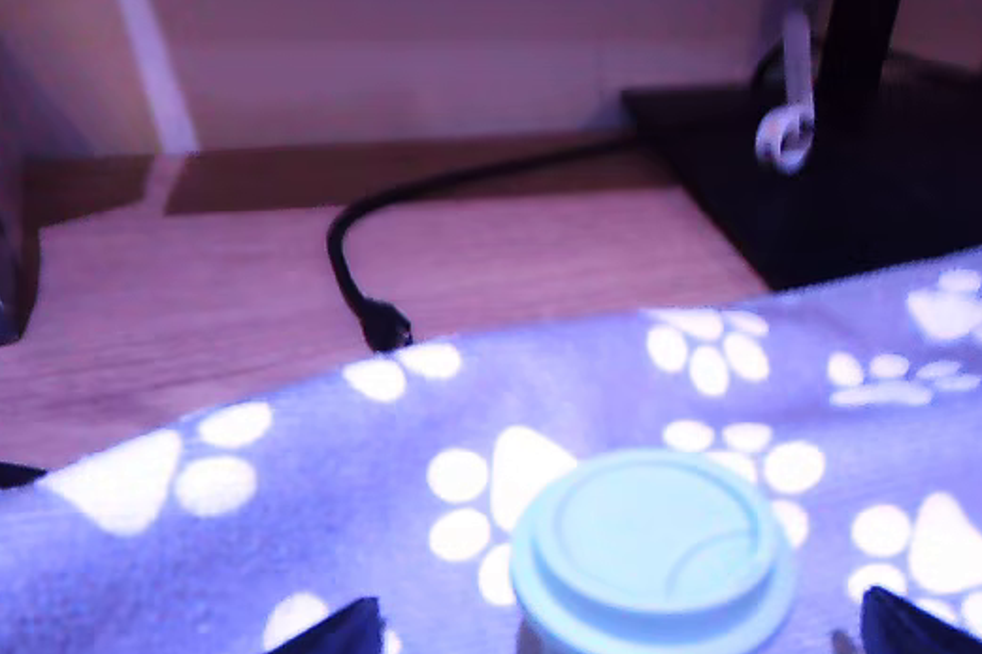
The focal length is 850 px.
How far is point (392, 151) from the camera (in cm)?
33.0
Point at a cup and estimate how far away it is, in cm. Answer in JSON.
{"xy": [649, 558], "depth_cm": 10.2}
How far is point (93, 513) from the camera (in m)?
0.12
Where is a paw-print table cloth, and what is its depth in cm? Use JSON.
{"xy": [956, 426], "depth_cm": 16.9}
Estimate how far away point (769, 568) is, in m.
0.10
